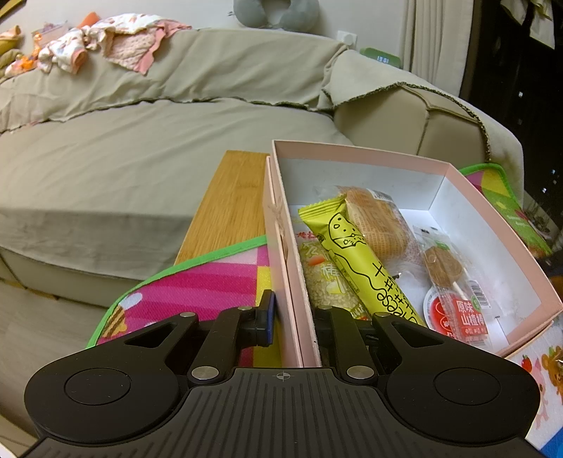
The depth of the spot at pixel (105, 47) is 59.5 centimeters.
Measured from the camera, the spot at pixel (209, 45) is 69.8 centimeters away.
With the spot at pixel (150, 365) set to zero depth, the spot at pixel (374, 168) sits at 16.9 centimeters.
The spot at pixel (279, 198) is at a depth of 15.3 centimeters.
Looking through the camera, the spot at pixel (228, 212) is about 25.0 centimeters away.
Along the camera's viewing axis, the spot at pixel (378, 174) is 23.1 centimeters out.
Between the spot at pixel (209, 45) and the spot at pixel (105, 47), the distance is 39.7 centimeters.
